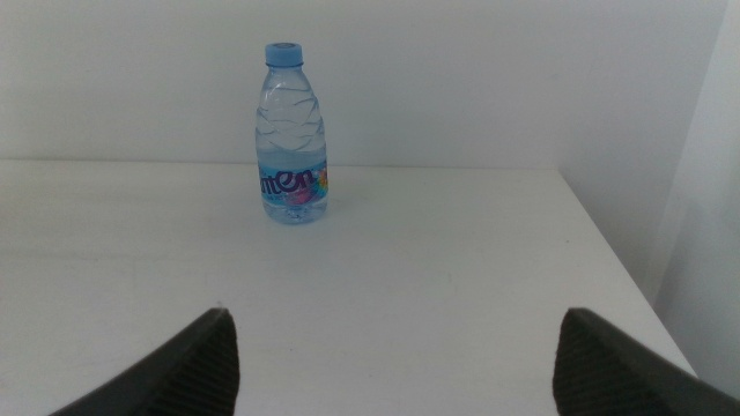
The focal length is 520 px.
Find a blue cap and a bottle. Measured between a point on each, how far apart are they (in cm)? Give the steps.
Blue cap: at (283, 53), depth: about 46.0 cm
Bottle: at (289, 132), depth: about 47.7 cm
Difference in the image plane: about 6.6 cm
Depth difference = 47.7 - 46.0 = 1.7 cm
Total distance = sqrt(difference in the image plane^2 + depth difference^2) = sqrt(6.6^2 + 1.7^2) = 6.8 cm
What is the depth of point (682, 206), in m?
0.639
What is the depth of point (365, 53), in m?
0.589
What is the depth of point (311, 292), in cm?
42.2
